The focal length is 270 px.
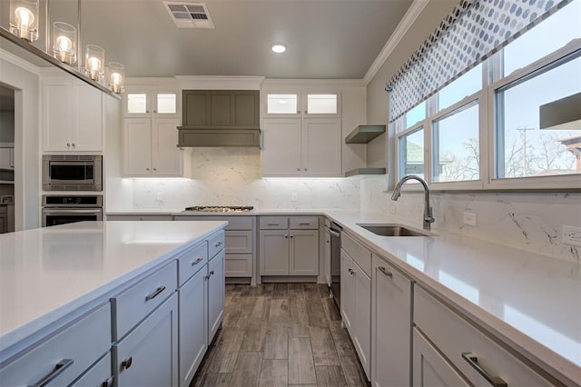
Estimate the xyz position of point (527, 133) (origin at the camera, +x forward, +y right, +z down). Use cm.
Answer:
(125, 111, -28)

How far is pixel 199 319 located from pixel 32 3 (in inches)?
77.1

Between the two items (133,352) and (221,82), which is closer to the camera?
(133,352)

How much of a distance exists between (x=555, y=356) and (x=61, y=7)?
3.55 meters

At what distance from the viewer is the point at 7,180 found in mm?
4375

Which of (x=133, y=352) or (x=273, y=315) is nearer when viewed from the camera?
(x=133, y=352)

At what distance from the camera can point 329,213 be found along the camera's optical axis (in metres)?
3.21

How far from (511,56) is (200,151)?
11.9ft

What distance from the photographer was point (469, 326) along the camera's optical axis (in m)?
0.70

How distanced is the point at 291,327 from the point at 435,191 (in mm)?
1631

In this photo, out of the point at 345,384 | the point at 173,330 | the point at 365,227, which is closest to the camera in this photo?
the point at 173,330

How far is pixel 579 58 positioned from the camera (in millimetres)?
988

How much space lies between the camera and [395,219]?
2531mm

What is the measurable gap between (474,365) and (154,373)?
3.81 feet

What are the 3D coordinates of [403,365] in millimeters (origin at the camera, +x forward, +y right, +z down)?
(1087, 461, 702)

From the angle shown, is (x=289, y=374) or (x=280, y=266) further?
(x=280, y=266)

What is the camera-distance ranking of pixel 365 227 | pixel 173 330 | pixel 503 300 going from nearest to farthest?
pixel 503 300
pixel 173 330
pixel 365 227

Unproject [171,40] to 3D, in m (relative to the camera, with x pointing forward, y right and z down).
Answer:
(2.73, -1.22, -1.57)

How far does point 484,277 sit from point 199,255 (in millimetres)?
1461

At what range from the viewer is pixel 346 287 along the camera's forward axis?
217 centimetres

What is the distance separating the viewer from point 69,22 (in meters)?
2.48

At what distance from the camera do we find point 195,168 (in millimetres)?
4008

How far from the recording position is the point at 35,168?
3.33 m
